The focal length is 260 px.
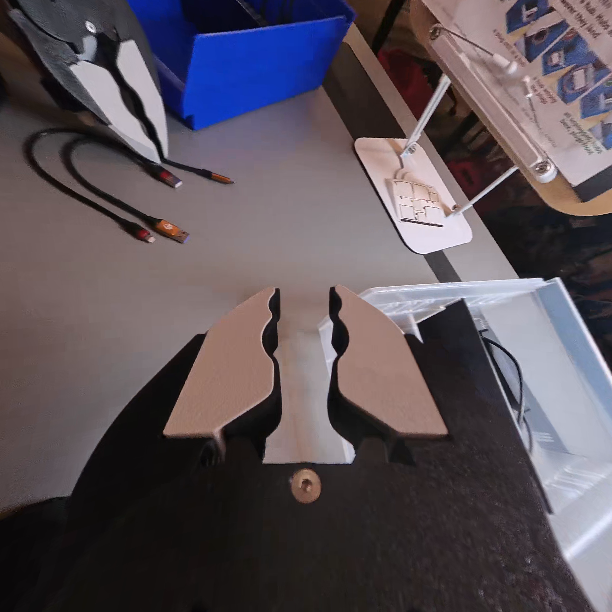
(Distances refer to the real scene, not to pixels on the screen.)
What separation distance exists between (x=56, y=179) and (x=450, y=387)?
35.9 cm

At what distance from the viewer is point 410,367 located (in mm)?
80

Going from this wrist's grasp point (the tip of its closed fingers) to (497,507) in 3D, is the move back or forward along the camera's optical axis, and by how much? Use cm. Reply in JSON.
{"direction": "back", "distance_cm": 9.4}

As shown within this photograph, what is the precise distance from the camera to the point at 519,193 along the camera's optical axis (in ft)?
6.476

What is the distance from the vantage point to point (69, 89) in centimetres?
20.3

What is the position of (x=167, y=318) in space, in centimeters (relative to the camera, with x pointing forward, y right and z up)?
(24.0, -12.9, -1.2)

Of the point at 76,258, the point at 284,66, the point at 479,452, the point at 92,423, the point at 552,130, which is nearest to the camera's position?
the point at 479,452

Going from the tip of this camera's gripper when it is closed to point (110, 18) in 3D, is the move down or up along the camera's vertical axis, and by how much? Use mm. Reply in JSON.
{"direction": "up", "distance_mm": 223}

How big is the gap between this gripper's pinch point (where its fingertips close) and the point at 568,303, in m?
0.345

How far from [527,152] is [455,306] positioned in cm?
17.3

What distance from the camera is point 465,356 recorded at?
10.84 inches

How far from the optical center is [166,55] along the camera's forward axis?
34.5cm

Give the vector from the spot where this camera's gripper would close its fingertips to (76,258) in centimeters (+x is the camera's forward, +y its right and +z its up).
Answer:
(8.6, -20.5, 3.4)

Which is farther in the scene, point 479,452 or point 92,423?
point 92,423

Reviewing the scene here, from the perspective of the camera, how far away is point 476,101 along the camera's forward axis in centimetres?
28.9

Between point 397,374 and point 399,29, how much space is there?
3.788 m

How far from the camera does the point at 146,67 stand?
0.240 m

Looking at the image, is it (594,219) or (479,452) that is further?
(594,219)

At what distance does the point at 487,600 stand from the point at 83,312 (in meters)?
0.284

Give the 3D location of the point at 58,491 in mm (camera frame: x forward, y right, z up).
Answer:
(178, -171, -128)

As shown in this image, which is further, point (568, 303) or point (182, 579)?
point (568, 303)

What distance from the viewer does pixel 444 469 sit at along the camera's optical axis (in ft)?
0.182

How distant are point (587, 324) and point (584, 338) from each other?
1.720m

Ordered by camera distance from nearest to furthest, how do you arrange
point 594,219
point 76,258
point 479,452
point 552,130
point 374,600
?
point 374,600
point 479,452
point 76,258
point 552,130
point 594,219

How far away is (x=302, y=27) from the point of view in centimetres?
30.6

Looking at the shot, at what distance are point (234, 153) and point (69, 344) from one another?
11.01 inches

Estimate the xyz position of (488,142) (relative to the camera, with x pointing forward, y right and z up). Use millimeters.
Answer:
(1587, 1128, 1008)
